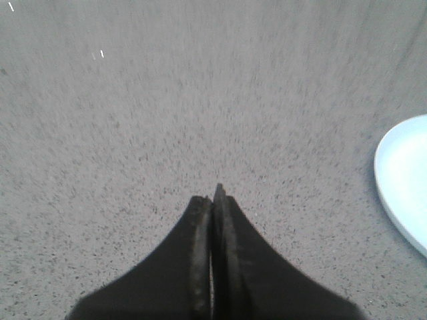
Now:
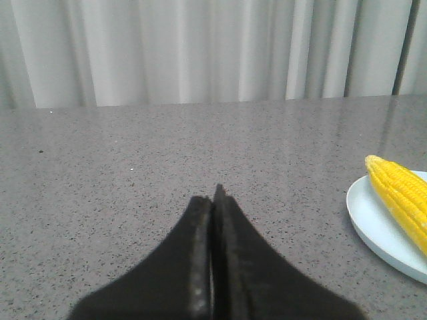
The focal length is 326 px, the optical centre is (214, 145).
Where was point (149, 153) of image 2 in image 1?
[138, 80]
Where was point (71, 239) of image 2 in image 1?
[51, 204]
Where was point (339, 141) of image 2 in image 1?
[368, 61]
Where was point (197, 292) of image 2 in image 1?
on the gripper
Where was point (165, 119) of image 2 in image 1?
[155, 26]
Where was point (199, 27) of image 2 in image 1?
out of view
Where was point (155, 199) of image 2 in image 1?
[146, 147]
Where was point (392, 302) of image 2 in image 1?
[414, 293]
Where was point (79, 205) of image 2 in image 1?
[58, 156]
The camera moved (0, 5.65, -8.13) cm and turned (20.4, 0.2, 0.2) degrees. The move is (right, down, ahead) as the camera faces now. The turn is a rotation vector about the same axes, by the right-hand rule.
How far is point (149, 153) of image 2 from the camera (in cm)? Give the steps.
In image 1: (138, 80)
Lens distortion: small
With the camera's turn undone = (138, 80) rotated by (-20.4, -0.2, -0.2) degrees = (137, 198)
Shift in y = 198 - 153 = 45 px
Pixels from centre = 198 - 145 = 53 px
Depth = (focal length * move down - pixels from centre * move ahead) / shift = (326 * 5.65 - 53 * (-8.13)) / 45 = (1841.9 - (-430.89)) / 45 = 2272.79 / 45 = 50.5 cm
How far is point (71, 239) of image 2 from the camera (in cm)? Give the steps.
In image 1: (51, 204)
Lens distortion: small
With the camera's turn undone = (51, 204) rotated by (-20.4, -0.2, -0.2) degrees = (26, 339)
Shift in y = 339 - 239 = 100 px
Pixels from centre = 339 - 145 = 194 px
Depth = (focal length * move down - pixels from centre * move ahead) / shift = (326 * 5.65 - 194 * (-8.13)) / 100 = (1841.9 - (-1577.22)) / 100 = 3419.12 / 100 = 34.2 cm
